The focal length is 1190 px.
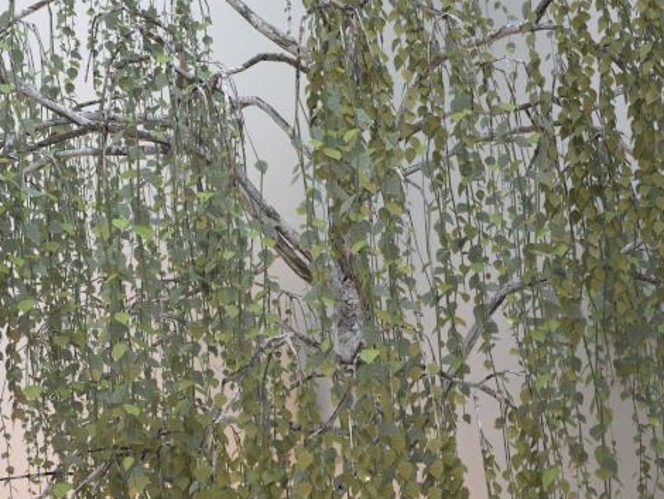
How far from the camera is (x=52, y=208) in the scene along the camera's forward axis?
113 inches

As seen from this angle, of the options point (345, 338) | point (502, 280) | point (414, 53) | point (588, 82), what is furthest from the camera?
point (345, 338)

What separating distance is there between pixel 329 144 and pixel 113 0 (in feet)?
4.56

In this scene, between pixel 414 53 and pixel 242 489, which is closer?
pixel 242 489

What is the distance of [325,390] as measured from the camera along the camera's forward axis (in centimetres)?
333

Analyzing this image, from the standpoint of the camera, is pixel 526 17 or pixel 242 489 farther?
pixel 526 17

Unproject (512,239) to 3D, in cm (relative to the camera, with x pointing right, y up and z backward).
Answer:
(46, 3, -316)

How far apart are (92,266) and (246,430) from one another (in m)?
0.64

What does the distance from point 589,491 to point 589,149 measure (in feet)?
3.22

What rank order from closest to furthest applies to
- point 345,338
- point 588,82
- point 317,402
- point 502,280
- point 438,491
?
point 438,491 → point 502,280 → point 588,82 → point 345,338 → point 317,402

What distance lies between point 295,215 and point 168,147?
958 mm

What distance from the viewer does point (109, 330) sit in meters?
1.94

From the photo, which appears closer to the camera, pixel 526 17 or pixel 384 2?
pixel 526 17

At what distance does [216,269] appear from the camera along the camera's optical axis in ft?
6.40

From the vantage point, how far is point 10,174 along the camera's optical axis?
2083 mm

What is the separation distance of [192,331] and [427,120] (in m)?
0.51

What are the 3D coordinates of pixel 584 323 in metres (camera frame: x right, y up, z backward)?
(0.42, -0.12, -1.97)

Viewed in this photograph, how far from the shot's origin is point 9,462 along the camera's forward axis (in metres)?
3.75

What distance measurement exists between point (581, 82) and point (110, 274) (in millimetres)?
765

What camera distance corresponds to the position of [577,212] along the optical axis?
2007mm

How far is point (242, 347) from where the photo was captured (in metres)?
2.00

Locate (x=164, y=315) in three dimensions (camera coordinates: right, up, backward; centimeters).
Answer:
(-36, -15, -275)

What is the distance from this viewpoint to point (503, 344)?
10.2 feet
